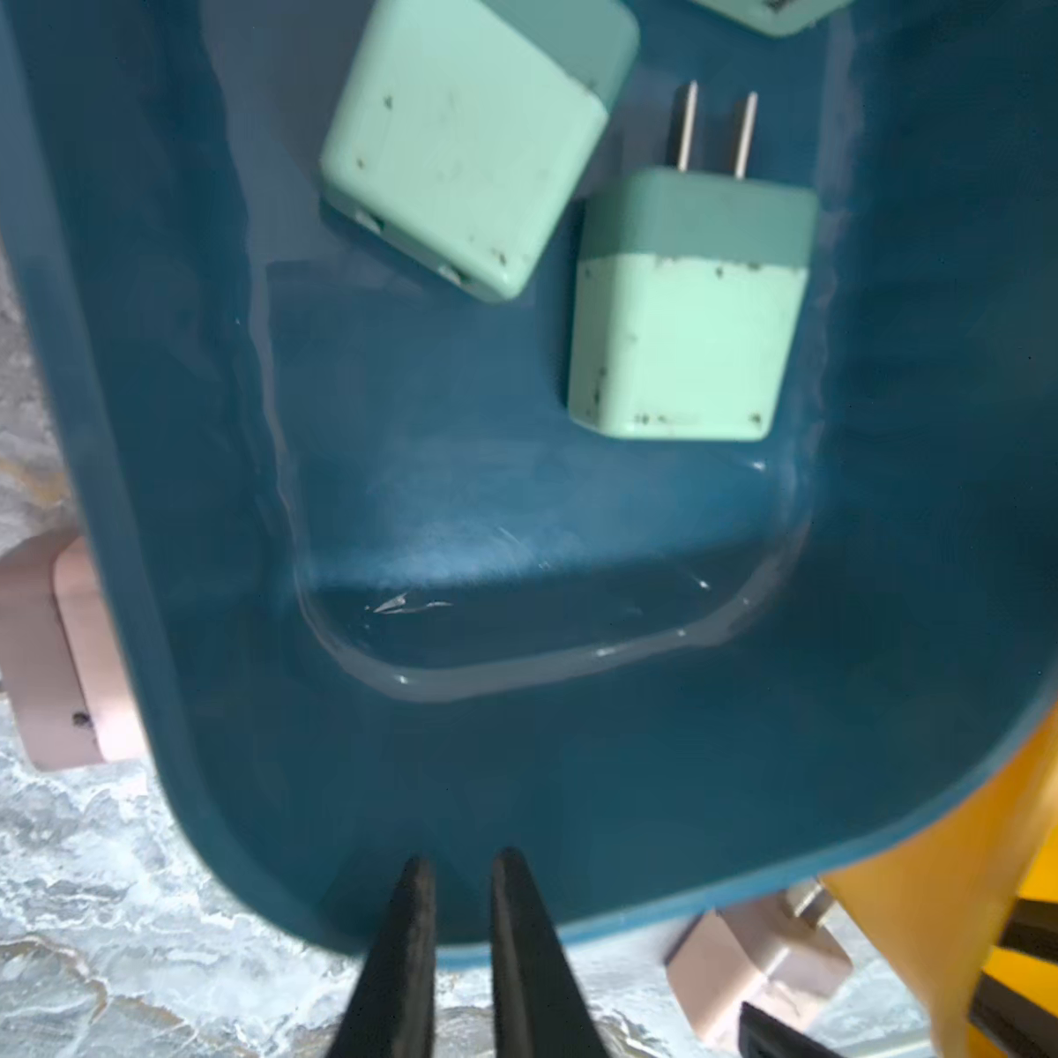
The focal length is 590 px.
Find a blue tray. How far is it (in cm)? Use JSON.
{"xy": [681, 666], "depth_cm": 15.8}
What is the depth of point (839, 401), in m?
0.147
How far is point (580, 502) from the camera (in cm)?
14.4
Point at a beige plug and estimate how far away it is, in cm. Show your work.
Pixel: (757, 953)
Edges: (675, 996), (840, 946)
Apparent size = sqrt((840 - 675)^2 + (996 - 946)^2) = 172 px
True size: about 5.6 cm
Depth = focal length * true size / apparent size = 590 * 5.6 / 172 = 19.2 cm
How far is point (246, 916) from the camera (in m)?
0.166
